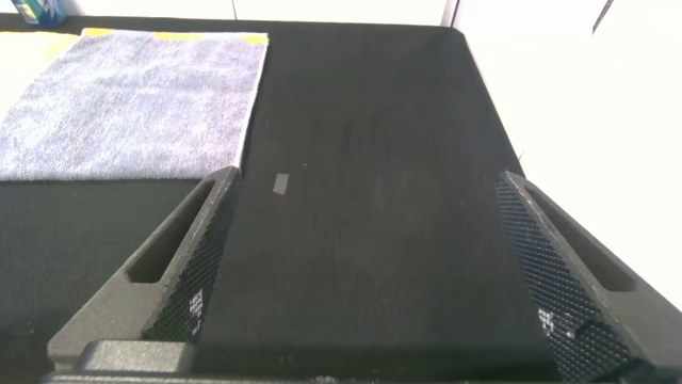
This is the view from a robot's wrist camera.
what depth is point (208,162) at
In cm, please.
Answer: 41.0
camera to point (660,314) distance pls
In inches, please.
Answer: 2.9
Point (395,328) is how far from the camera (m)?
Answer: 0.296
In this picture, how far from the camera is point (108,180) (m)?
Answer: 0.400
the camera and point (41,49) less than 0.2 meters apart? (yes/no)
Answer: No
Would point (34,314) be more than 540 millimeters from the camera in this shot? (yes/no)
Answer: No
